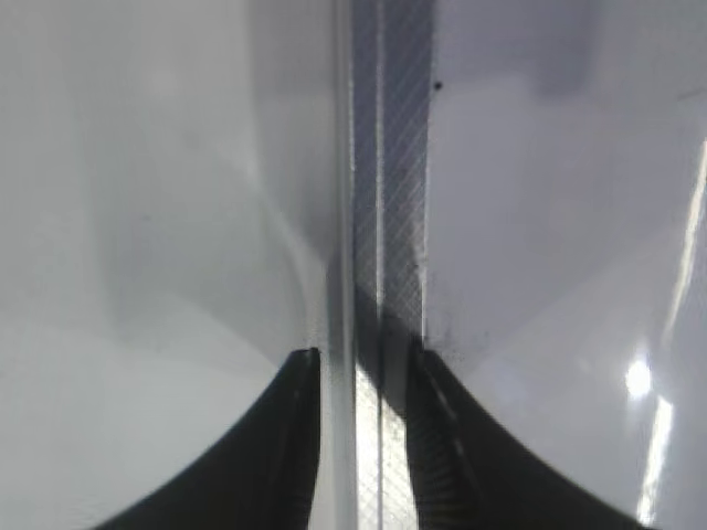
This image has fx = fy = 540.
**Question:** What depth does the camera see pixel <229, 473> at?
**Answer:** Approx. 72 millimetres

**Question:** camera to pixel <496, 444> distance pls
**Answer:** Approx. 81 millimetres

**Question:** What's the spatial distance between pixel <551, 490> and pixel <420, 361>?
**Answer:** Approx. 42 millimetres

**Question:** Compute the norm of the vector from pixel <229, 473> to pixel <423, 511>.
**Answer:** Approx. 44 millimetres

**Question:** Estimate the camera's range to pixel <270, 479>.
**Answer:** Approx. 72 millimetres

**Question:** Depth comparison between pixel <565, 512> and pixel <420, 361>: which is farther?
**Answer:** Pixel <420, 361>

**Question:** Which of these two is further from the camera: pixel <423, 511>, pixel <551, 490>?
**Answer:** Pixel <423, 511>

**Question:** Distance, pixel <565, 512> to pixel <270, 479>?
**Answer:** Approx. 36 millimetres

